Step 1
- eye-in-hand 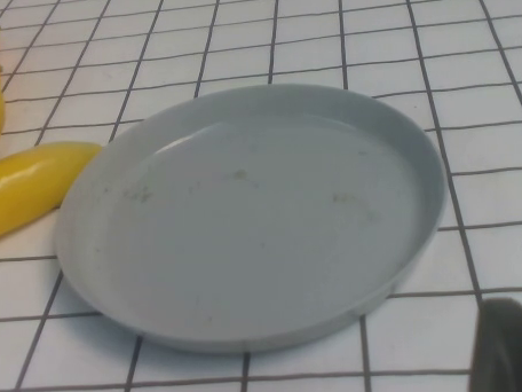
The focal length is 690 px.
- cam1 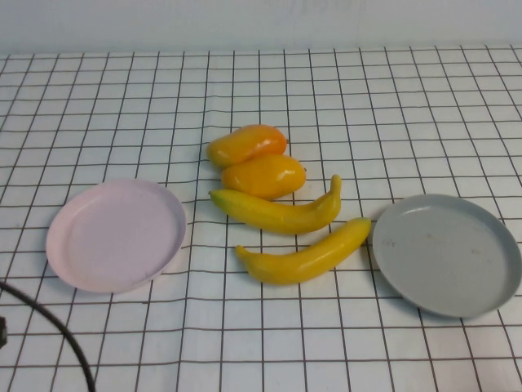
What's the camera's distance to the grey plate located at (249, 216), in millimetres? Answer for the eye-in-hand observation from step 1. 358 mm
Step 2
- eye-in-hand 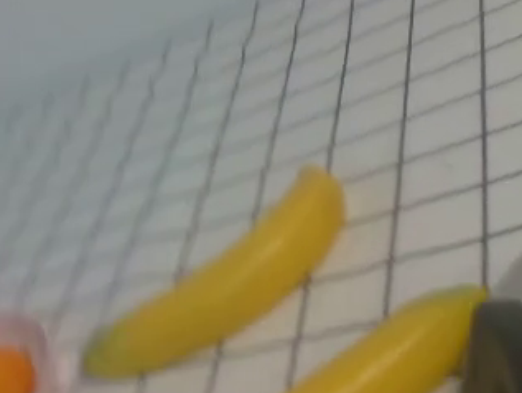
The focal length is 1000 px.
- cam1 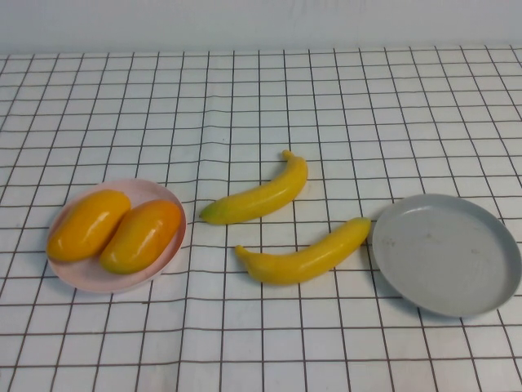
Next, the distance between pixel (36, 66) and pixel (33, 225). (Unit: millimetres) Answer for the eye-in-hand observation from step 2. 183 mm
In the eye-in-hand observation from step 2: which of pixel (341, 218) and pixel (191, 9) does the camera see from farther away pixel (191, 9)
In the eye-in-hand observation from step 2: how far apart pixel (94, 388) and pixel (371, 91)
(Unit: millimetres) 257 mm
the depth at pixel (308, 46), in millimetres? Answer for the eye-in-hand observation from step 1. 501 mm
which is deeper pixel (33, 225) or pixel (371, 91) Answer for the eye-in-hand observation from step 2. pixel (33, 225)
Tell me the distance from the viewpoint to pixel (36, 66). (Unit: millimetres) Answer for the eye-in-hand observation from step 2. 896 mm
